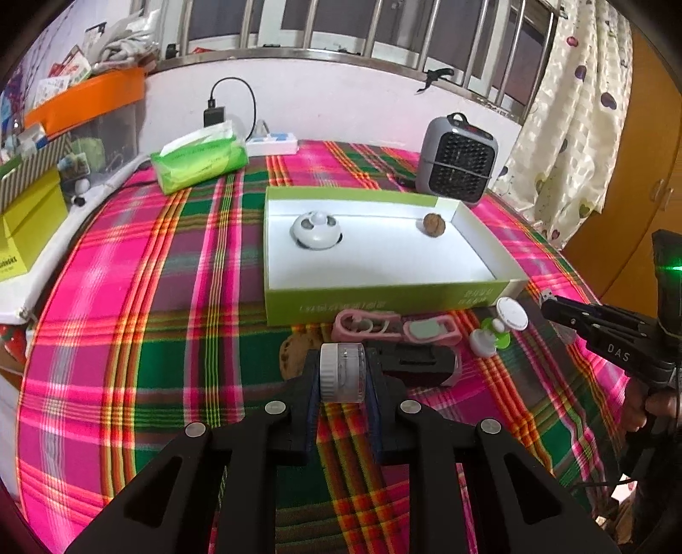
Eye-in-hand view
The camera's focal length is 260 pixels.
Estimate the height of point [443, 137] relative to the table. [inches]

4.1 inches

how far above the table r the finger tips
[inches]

1.3 inches

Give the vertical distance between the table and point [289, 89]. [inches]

4.5 inches

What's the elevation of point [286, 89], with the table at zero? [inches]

4.5 inches

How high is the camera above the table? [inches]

6.0 inches

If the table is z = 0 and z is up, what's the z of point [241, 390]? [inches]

0.0 inches

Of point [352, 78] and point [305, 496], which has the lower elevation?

Point [305, 496]

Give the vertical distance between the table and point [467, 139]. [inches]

4.4 inches

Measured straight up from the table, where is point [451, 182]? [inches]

1.6 inches

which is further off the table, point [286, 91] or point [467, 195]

Point [286, 91]

